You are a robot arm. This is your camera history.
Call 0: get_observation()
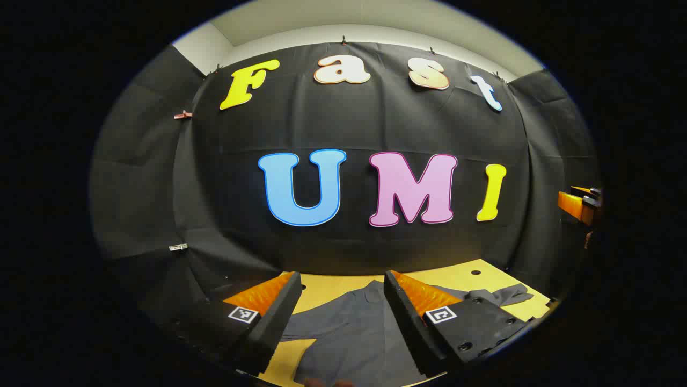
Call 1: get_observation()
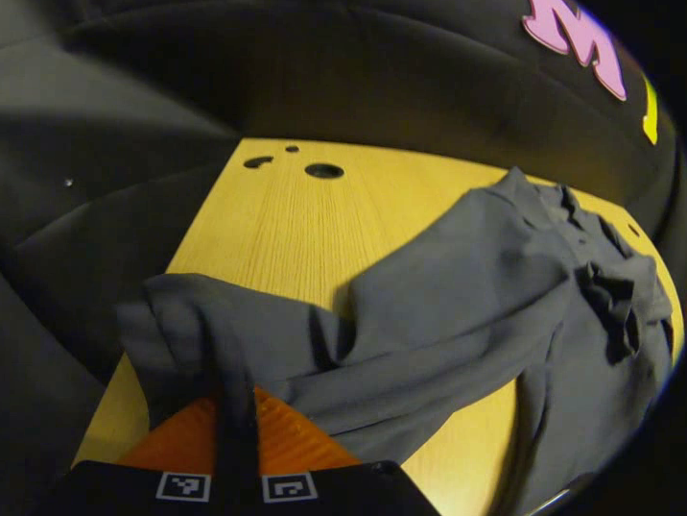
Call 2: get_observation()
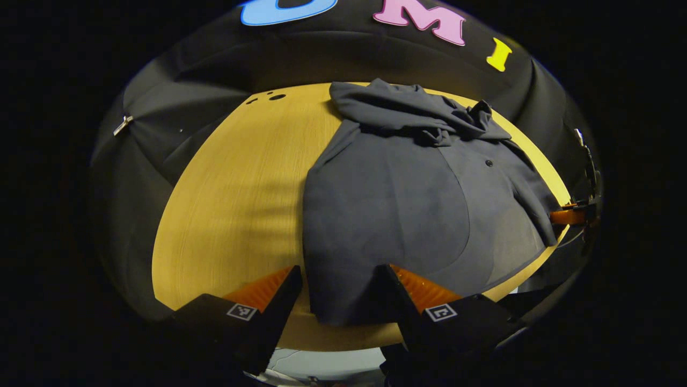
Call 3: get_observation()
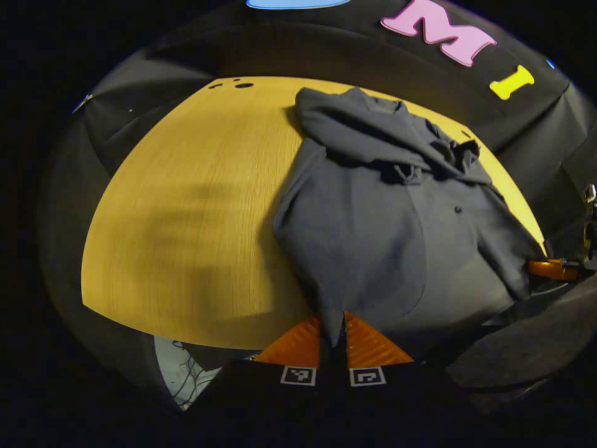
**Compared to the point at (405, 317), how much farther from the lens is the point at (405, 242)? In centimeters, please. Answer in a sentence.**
The point at (405, 242) is more remote from the camera than the point at (405, 317) by 4 cm.

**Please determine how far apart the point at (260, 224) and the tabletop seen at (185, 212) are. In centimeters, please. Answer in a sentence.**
Between the point at (260, 224) and the tabletop seen at (185, 212), the distance is 10 cm.

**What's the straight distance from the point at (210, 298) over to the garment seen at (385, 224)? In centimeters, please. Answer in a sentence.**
The actual distance between the point at (210, 298) and the garment seen at (385, 224) is close to 20 cm.

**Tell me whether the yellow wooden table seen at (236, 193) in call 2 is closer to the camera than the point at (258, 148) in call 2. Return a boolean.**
true

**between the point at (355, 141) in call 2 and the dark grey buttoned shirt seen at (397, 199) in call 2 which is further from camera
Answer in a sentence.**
Between the point at (355, 141) in call 2 and the dark grey buttoned shirt seen at (397, 199) in call 2, the greater distance from the camera belongs to the point at (355, 141) in call 2.

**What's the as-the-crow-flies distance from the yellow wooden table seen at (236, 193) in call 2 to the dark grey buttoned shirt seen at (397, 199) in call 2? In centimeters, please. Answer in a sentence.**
The segment joining the yellow wooden table seen at (236, 193) in call 2 and the dark grey buttoned shirt seen at (397, 199) in call 2 has a length of 20 cm.

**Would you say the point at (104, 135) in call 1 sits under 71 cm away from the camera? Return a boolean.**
true

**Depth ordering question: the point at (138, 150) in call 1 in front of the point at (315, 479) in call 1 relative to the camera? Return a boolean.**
false

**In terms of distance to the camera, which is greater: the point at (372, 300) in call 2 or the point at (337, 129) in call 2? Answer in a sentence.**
Comparing how far the point at (372, 300) in call 2 and the point at (337, 129) in call 2 are from the camera, the farther is the point at (337, 129) in call 2.

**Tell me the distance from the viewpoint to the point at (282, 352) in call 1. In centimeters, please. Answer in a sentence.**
By my estimate, the point at (282, 352) in call 1 is 17 cm from the camera.

